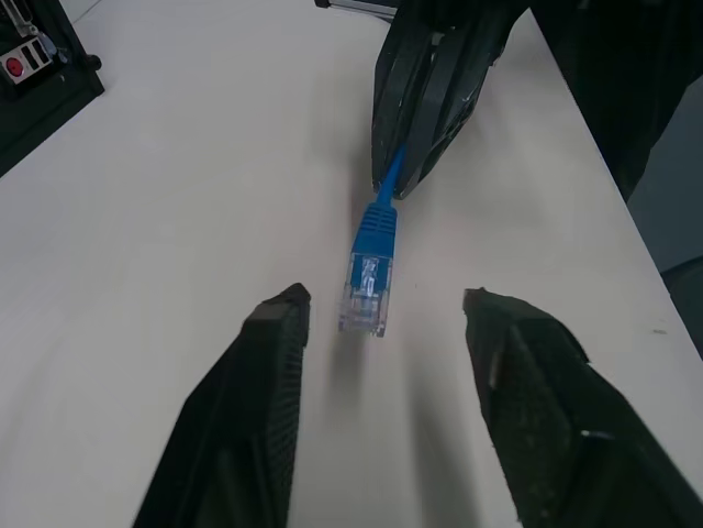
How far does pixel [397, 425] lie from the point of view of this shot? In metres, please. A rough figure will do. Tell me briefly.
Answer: Somewhere near 0.14 meters.
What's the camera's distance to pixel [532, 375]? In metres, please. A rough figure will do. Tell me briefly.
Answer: 0.07 meters from the camera.
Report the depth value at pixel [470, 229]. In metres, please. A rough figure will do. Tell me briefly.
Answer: It's roughly 0.19 meters from the lens.
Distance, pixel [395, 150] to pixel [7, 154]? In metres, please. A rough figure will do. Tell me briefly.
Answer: I'd say 0.23 meters.
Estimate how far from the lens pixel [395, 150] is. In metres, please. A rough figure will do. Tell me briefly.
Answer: 0.13 meters or so.
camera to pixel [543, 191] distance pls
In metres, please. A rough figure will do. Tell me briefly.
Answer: Looks like 0.20 meters.
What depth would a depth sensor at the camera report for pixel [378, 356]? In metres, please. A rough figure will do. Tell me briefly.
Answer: That's 0.15 meters.
